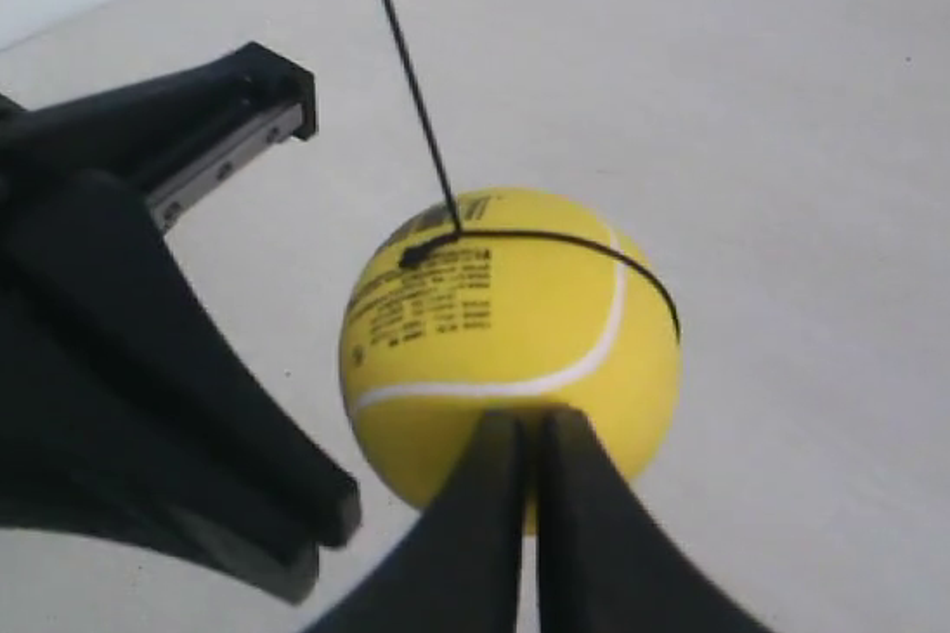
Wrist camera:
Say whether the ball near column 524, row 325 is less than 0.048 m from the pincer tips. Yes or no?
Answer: yes
